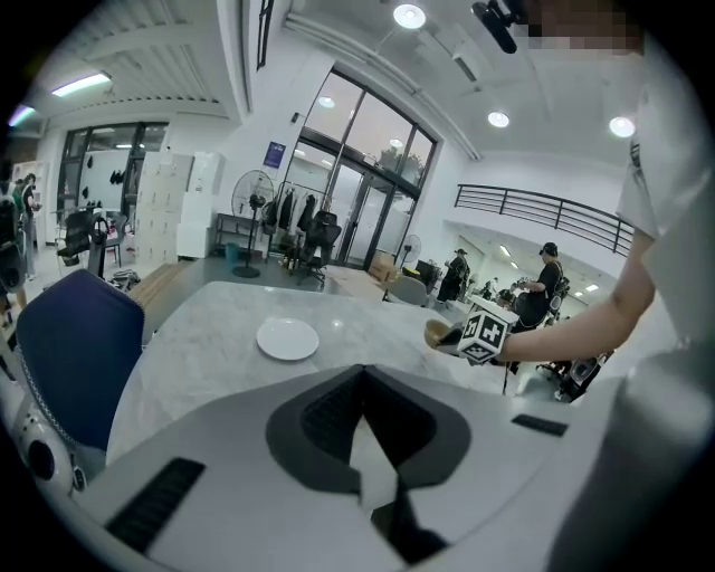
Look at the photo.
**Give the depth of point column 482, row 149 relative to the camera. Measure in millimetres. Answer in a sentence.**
The depth of point column 482, row 149 is 3683 mm.

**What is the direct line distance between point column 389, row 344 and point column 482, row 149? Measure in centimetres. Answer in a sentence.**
Measured in 3D, the distance from point column 389, row 344 to point column 482, row 149 is 654.1 cm.

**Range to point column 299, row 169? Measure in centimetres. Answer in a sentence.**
From the viewpoint of this photo, point column 299, row 169 is 292.1 cm away.

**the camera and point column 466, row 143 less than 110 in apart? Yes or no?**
No

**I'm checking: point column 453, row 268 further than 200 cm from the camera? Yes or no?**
Yes

